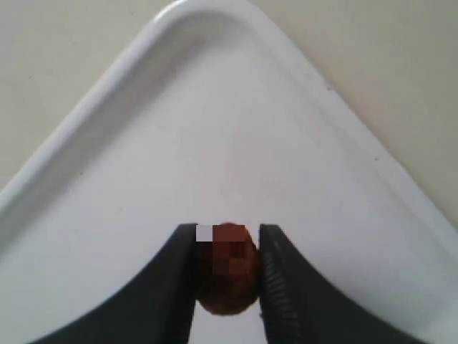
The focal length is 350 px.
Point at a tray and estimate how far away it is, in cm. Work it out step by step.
Position in the image: (210, 125)
Endpoints: (19, 171), (405, 171)
Apparent size = 405 - 19 = 386 px
True size ≈ 17.3 cm
Distance = focal length * true size / apparent size = 350 * 17.3 / 386 = 15.7 cm
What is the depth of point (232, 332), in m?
0.182
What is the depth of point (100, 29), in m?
0.148
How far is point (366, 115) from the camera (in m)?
0.137
